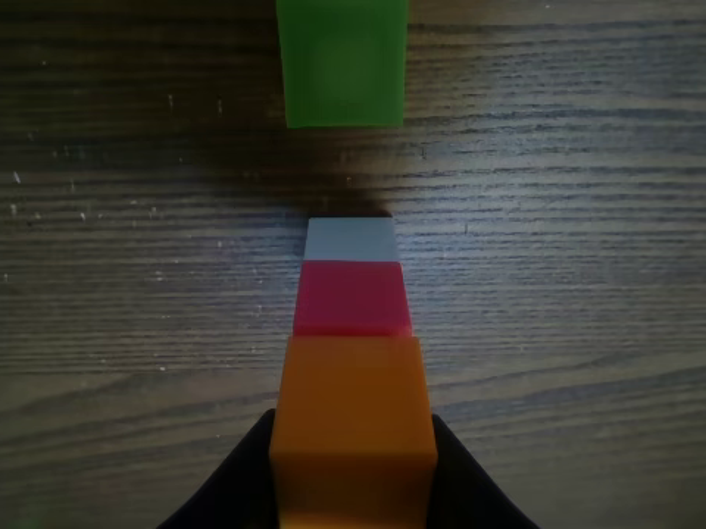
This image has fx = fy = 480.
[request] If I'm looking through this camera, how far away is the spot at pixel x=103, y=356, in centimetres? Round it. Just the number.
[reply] 17
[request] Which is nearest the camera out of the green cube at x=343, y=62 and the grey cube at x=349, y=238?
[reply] green cube
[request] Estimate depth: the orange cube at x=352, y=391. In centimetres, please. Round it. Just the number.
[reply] 8
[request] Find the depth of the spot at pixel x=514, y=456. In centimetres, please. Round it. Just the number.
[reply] 21
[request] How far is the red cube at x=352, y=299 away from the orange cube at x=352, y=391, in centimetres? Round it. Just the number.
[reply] 3
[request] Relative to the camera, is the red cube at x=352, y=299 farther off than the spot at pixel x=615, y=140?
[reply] no
